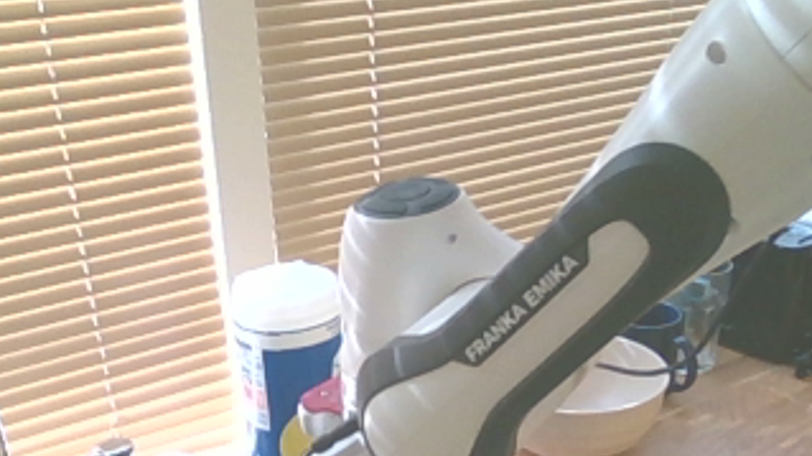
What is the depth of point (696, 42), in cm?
44.7
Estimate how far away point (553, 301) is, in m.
0.48
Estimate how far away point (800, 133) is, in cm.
42.0
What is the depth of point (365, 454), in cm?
70.1
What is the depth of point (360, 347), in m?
0.67
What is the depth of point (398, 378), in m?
0.55
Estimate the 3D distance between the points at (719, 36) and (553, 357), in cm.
16.3
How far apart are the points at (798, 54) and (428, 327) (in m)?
0.23
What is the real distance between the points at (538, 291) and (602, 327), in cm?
3.4
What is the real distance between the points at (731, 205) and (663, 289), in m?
0.05
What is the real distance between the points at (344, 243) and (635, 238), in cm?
23.6
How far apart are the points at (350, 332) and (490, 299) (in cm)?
18.8
